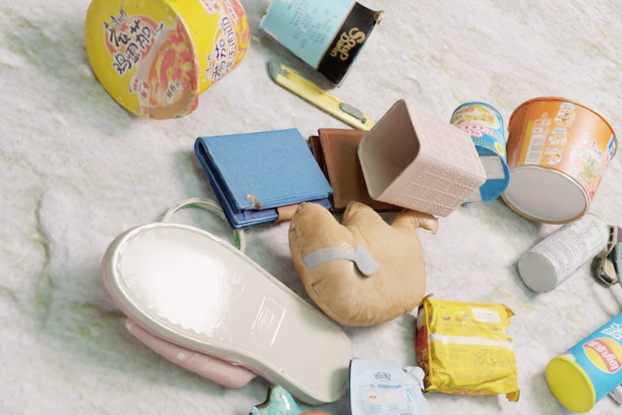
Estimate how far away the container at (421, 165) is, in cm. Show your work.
Endpoints: (363, 135), (468, 196)
Physical size ≈ 13.7 cm
Size in the image = sqrt((468 - 363)^2 + (196 - 135)^2) = 121 px
Focal length ≈ 850 px
Distance from the camera = focal length * physical size / size in the image = 850 * 13.7 / 121 = 96.2 cm
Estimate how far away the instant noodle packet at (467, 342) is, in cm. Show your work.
Endpoints: (467, 301), (467, 395)
Physical size ≈ 10.4 cm
Size in the image = 395 - 301 = 94 px
Distance from the camera = focal length * physical size / size in the image = 850 * 10.4 / 94 = 94.0 cm
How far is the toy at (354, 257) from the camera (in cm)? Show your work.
Endpoints: (288, 230), (436, 230)
Physical size ≈ 15.8 cm
Size in the image = 436 - 288 = 148 px
Distance from the camera = focal length * physical size / size in the image = 850 * 15.8 / 148 = 90.7 cm
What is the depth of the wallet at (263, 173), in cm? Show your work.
Endpoints: (207, 181), (328, 181)
Physical size ≈ 12.6 cm
Size in the image = 328 - 207 = 121 px
Distance from the camera = focal length * physical size / size in the image = 850 * 12.6 / 121 = 88.5 cm
